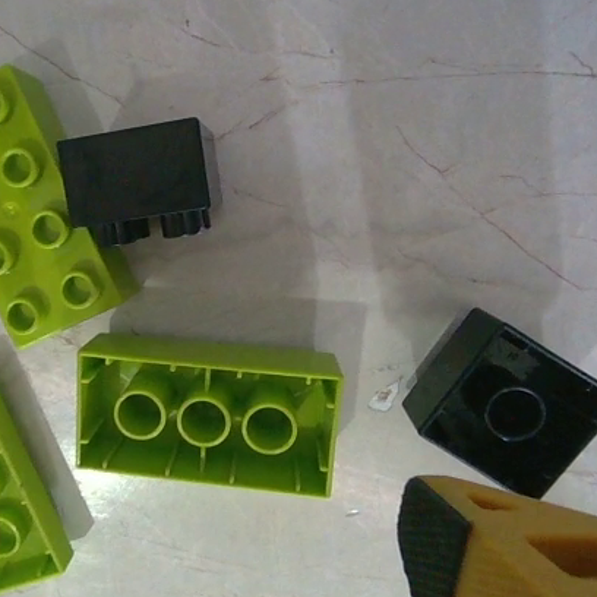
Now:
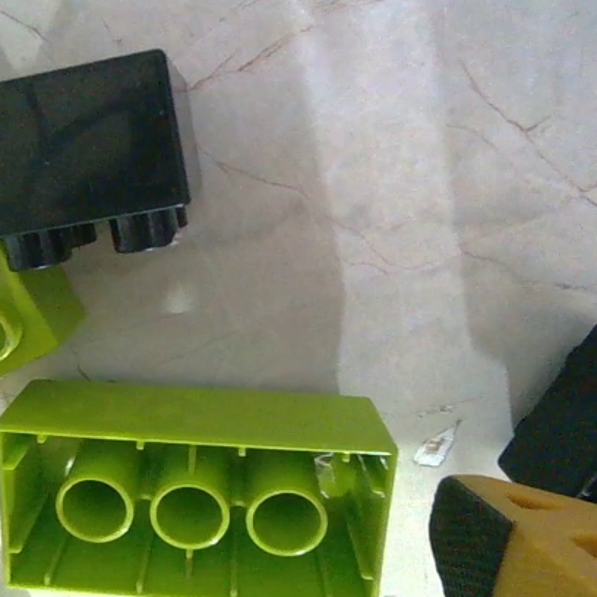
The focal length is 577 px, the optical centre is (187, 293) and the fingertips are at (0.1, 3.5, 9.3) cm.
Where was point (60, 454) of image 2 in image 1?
[119, 376]
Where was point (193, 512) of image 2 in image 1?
[206, 422]
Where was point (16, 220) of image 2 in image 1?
[105, 213]
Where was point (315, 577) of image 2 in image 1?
[289, 470]
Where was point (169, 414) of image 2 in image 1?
[193, 354]
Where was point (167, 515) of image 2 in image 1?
[189, 422]
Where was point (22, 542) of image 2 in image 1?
[90, 436]
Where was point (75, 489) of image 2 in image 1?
[127, 400]
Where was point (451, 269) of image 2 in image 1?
[393, 266]
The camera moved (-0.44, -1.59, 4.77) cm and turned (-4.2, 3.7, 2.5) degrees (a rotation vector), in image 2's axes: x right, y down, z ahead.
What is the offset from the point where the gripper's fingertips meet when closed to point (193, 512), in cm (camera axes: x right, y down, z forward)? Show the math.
Match in image 1: (206, 422)
Lens distortion: small
With the camera's turn undone = (206, 422) rotated by (4.2, -3.7, -2.5) degrees = (173, 378)
Parallax in y = 378 - 512 = -134 px
Pixels from centre = 378 - 293 = 85 px
Depth = (focal length * move down - pixels from centre * move ahead) / parallax = (577 * (-1.59) - 85 * 4.77) / (-134) = (-917.43 - 405.45) / (-134) = -1322.88 / (-134) = 9.9 cm
Right of the camera = (x - centre x) * depth / focal length = (193 - 187) * 9.9 / 577 = 0.1 cm
Down from the camera = (y - centre y) * depth / focal length = (512 - 293) * 9.9 / 577 = 3.8 cm
From the fingertips = (right, down, depth) - fingertips = (0.1, 3.8, 9.9) - (0.1, 3.5, 9.3) = (0.0, 0.3, 0.6) cm
Would closing now pinch that exact spot? yes
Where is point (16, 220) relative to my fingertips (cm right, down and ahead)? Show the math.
Match in image 1: (105, 213)
Lens distortion: small
With the camera's turn undone = (105, 213) rotated by (4.2, -3.7, -2.5) degrees = (61, 173)
Parallax in y = 173 - 220 = -47 px
Pixels from centre = 173 - 293 = -120 px
Depth = (focal length * move down - pixels from centre * move ahead) / parallax = (577 * (-1.59) - (-120) * 4.77) / (-47) = (-917.43 - (-572.4)) / (-47) = -345.03 / (-47) = 7.3 cm
Right of the camera = (x - centre x) * depth / focal length = (16 - 187) * 7.3 / 577 = -2.2 cm
Down from the camera = (y - centre y) * depth / focal length = (220 - 293) * 7.3 / 577 = -0.9 cm
From the fingertips = (right, down, depth) - fingertips = (-2.2, -0.9, 7.3) - (0.1, 3.5, 9.3) = (-2.3, -4.4, -2.0) cm
Would closing now pinch that exact spot? no
